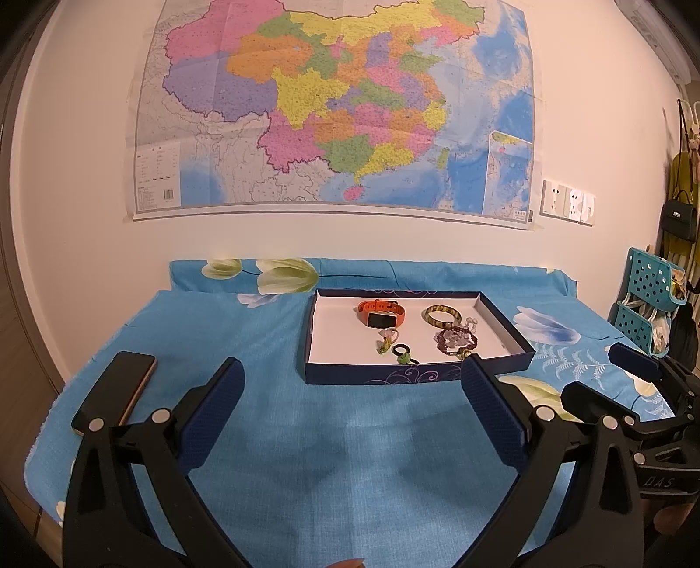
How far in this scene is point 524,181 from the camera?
1.620 ft

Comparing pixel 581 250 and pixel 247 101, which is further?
pixel 581 250

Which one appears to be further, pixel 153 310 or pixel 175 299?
pixel 175 299

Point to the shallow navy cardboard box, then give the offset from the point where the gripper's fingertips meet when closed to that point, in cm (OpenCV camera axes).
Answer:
[376, 374], offset (2.6, 6.6, 14.9)

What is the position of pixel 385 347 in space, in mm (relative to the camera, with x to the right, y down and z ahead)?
(44, 85, 341)

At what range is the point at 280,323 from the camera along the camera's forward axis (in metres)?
0.39

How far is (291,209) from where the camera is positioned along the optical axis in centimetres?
49.0

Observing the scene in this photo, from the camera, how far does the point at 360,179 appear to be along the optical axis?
0.48 metres

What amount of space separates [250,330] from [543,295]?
0.63 m

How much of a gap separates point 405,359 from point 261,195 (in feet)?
1.27

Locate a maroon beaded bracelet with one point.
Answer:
[455, 341]

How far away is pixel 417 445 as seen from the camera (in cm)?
21.3

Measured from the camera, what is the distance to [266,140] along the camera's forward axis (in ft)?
1.42

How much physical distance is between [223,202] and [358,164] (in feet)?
0.89

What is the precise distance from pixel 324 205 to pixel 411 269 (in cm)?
21.3

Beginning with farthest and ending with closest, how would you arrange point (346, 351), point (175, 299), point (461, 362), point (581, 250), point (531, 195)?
point (581, 250)
point (531, 195)
point (175, 299)
point (346, 351)
point (461, 362)

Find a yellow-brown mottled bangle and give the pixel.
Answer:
[442, 315]

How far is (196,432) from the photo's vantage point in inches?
2.53

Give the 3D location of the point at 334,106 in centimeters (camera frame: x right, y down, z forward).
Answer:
(-3.2, -32.1, 41.6)

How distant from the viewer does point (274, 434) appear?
0.709 ft
